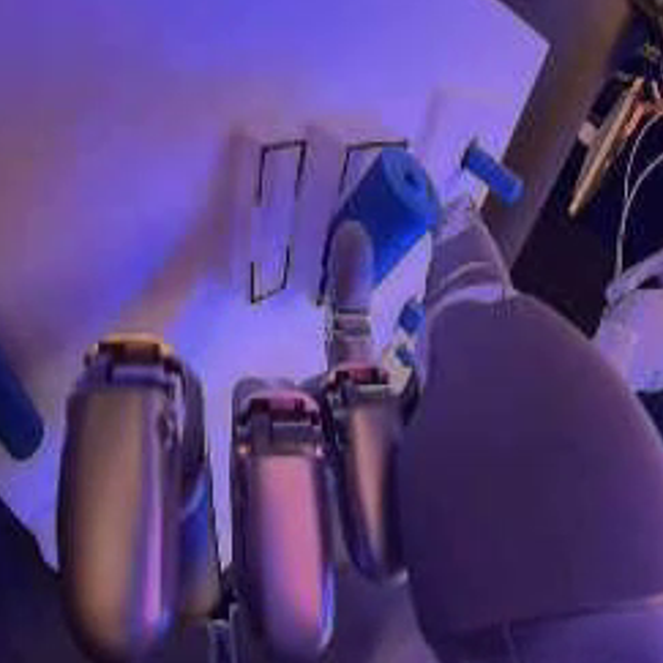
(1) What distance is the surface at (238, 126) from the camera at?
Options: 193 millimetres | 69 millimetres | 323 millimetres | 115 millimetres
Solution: 115 millimetres
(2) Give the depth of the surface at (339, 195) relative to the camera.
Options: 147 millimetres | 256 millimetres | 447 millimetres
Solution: 147 millimetres
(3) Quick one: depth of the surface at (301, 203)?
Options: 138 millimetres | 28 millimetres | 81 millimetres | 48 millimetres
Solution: 138 millimetres
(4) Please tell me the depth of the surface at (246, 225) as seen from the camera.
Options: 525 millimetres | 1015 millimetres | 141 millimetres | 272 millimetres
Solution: 141 millimetres
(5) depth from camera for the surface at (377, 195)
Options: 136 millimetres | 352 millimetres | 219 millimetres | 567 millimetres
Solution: 136 millimetres
